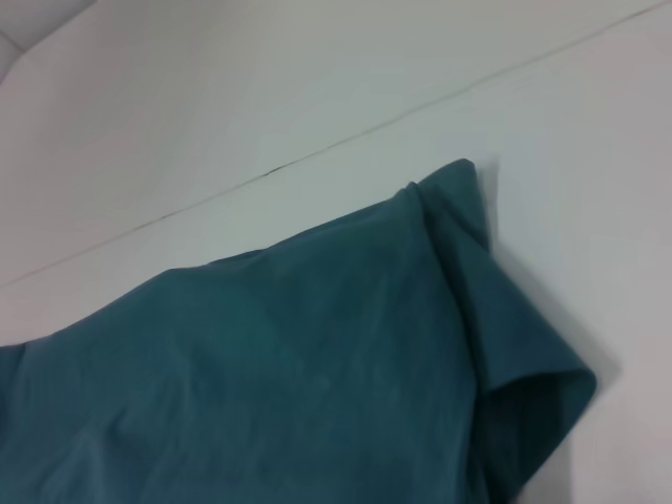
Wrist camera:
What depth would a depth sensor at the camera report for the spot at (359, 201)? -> 382 millimetres.
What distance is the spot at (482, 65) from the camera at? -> 386 millimetres.
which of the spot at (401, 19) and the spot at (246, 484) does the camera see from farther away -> The spot at (401, 19).
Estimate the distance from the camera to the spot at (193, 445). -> 324 millimetres.
